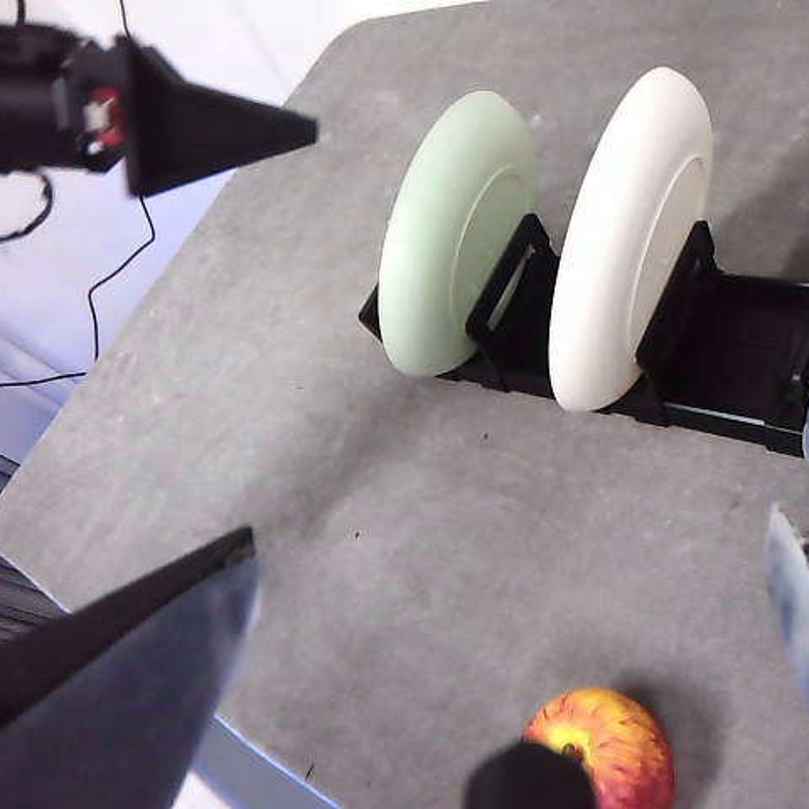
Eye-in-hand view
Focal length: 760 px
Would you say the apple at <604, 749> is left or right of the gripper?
Right
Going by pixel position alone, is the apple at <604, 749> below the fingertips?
Yep
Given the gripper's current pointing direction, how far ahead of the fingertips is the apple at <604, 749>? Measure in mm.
Approximately 153 mm
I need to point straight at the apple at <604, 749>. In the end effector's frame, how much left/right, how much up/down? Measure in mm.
39 mm to the right and 202 mm down
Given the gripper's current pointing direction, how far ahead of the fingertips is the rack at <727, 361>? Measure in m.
Approximately 0.36 m
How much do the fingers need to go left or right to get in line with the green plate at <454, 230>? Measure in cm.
4 cm to the left
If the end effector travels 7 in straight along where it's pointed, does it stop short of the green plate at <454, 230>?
Yep
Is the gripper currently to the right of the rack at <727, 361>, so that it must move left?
Nope
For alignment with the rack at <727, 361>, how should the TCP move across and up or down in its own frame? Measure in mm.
138 mm to the right and 83 mm down
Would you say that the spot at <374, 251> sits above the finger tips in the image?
Yep
